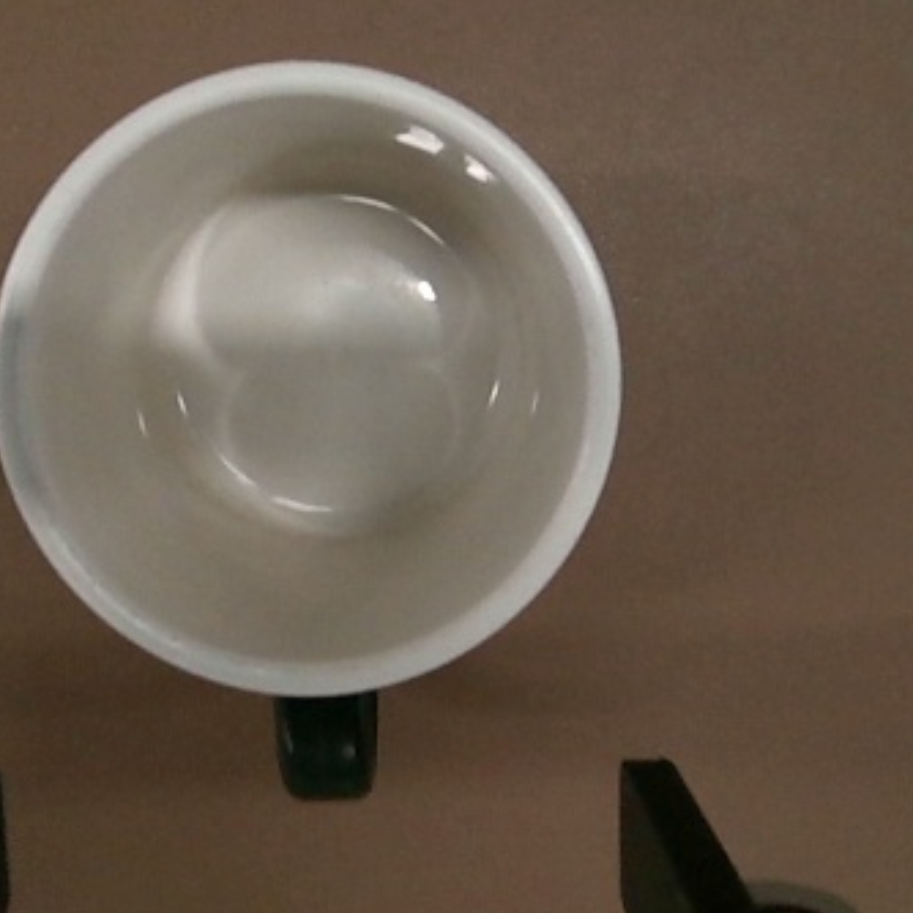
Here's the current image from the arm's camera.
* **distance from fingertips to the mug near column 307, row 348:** 10.2 cm
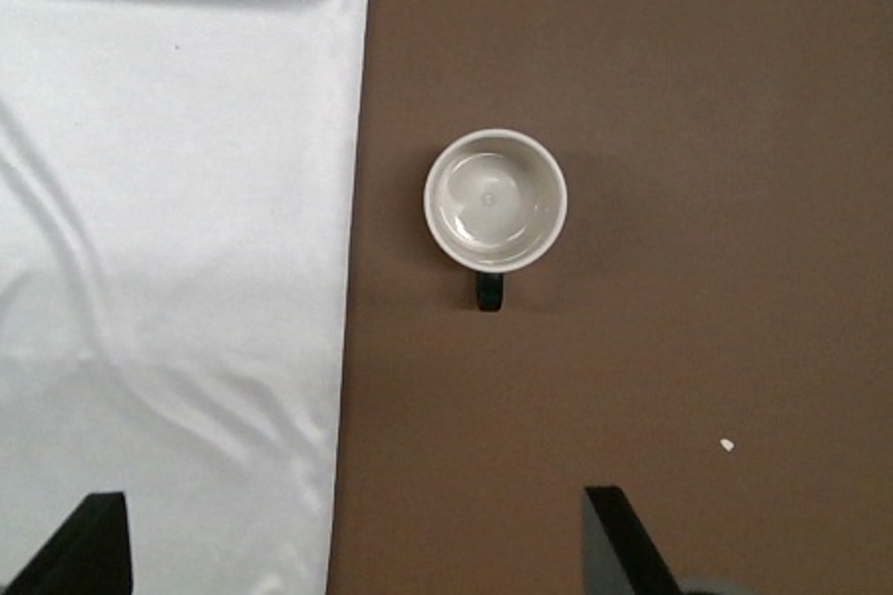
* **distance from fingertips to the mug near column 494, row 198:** 43.8 cm
